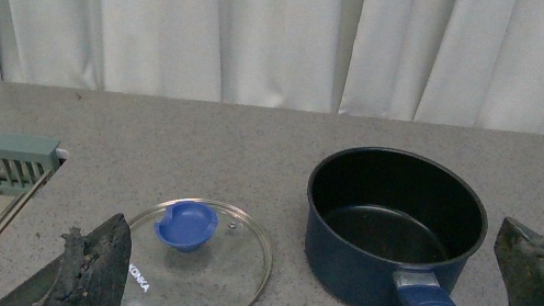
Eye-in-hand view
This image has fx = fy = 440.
**What up/down adjustment of the end effector, in its own frame, centers it on the lid in inches?**
Looks like 10.2 in down.

**How would you describe where the pot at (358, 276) is, relative to the fingers, on all three gripper axes in inches?**
2.6 in to the right, 8.5 in down and 7.6 in forward in the gripper frame.

**If you want to line up with the lid, is it a left or a right move?**
Hmm, left.

**How far should I advance the hand so its fingertips are level with the lid in inches?**
Approximately 8.7 in.

